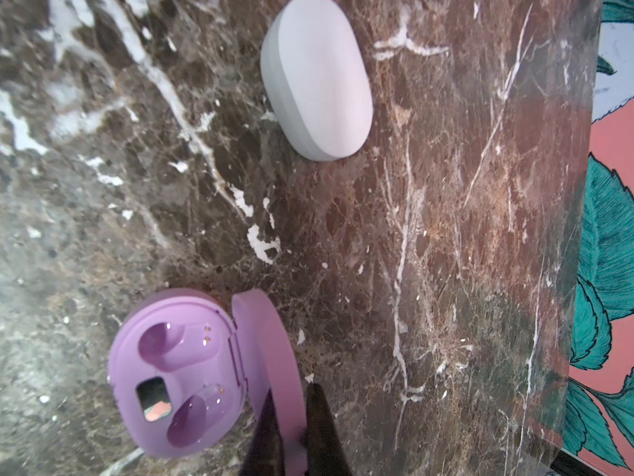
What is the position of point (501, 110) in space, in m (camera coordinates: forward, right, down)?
(0.244, 0.153, -0.100)

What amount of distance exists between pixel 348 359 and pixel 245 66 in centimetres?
16.6

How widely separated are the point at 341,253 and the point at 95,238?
4.71 inches

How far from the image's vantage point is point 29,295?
0.270 ft

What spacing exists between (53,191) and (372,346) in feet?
0.612

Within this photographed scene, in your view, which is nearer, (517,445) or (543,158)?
(543,158)

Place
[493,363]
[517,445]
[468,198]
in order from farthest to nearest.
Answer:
[517,445] > [493,363] > [468,198]

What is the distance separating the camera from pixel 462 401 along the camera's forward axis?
0.277 m

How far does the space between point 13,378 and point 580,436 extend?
0.807 meters

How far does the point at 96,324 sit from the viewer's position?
0.309ft

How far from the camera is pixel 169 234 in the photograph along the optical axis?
10.6 centimetres

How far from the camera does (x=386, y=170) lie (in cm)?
17.5

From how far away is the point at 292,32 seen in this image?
0.102 meters

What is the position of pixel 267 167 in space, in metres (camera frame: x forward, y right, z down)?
(0.128, -0.025, -0.031)

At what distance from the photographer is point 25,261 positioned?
0.081 metres

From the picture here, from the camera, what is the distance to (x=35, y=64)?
7.8cm

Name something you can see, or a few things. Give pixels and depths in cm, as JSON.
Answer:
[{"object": "closed white case", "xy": [316, 78], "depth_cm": 11.0}, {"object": "purple charging case", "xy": [182, 371], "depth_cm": 8.5}]

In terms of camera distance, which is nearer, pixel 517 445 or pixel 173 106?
pixel 173 106
